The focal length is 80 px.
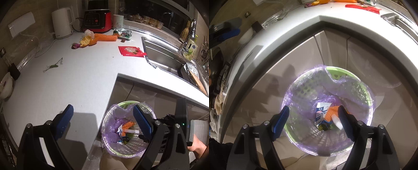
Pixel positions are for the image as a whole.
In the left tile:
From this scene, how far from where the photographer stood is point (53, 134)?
0.059 meters

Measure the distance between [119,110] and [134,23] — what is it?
0.704m

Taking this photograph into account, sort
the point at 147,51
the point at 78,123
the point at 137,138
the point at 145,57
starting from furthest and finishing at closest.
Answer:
the point at 147,51 > the point at 137,138 > the point at 145,57 > the point at 78,123

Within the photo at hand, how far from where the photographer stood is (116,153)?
227 mm

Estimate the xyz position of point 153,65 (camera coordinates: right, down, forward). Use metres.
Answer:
(0.218, -0.084, 0.289)

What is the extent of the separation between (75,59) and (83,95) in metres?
0.173

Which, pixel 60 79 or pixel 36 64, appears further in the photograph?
pixel 36 64

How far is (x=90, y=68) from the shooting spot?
27.3 cm

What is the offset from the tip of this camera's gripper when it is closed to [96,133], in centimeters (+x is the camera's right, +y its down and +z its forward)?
(-1.5, 7.2, 2.6)

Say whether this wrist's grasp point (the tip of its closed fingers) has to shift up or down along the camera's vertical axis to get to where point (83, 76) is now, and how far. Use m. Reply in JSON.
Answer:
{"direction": "up", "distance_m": 0.060}

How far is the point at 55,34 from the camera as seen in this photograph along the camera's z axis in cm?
45.0

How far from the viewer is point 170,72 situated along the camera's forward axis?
10.63 inches

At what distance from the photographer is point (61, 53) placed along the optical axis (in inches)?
13.52

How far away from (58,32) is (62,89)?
0.492 metres

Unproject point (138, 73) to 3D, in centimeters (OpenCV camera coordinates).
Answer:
(12.4, -4.1, 26.0)

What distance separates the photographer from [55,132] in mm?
61

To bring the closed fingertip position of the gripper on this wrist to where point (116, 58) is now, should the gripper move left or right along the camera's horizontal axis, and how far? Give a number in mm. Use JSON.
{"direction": "right", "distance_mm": 53}

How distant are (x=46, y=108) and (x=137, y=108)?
0.755 feet

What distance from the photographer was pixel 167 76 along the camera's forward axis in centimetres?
25.6

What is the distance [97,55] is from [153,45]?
51.7cm

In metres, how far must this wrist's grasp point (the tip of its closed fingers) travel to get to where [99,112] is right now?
0.064

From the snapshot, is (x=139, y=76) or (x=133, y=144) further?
(x=133, y=144)

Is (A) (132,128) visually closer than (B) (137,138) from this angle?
No

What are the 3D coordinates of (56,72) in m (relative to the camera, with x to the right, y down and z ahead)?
(-0.179, -0.048, 0.266)

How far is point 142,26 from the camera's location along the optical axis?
503 mm

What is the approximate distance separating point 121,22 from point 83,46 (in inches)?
15.92

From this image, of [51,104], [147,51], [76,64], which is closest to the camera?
[51,104]
